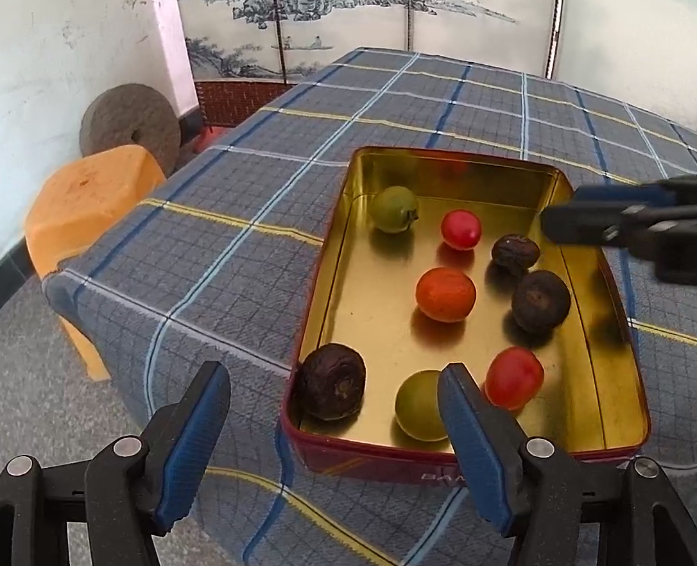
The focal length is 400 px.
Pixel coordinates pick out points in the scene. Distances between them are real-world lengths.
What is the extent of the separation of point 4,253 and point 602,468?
159.5 centimetres

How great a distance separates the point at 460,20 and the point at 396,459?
1.173m

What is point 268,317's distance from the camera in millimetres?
251

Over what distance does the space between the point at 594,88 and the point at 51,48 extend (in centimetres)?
172.1

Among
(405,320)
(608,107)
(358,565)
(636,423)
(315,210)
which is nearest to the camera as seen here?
(636,423)

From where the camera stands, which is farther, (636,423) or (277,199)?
(277,199)

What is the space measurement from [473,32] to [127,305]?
1.117m

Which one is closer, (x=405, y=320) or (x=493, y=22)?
(x=405, y=320)

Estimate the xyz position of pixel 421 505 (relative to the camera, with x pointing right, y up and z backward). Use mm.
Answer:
(43, -129, -200)

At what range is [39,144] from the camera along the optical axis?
1.017 meters

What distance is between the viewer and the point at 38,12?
776 mm

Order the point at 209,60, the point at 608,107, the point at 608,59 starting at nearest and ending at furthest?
1. the point at 608,107
2. the point at 608,59
3. the point at 209,60

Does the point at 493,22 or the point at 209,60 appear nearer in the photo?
the point at 493,22

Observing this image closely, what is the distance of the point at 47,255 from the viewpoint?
63.7cm

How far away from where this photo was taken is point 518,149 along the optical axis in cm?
39.5

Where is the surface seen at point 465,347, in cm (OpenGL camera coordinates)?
(7.2, -4.0, -23.3)

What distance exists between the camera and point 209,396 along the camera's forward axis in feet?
0.316

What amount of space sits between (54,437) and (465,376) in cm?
109.0

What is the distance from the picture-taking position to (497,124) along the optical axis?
43.9 cm

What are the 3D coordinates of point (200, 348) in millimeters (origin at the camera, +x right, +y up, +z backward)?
(-92, -42, -234)

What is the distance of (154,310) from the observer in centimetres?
25.3

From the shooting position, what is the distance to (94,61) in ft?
3.596

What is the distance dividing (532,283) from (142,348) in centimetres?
25.9
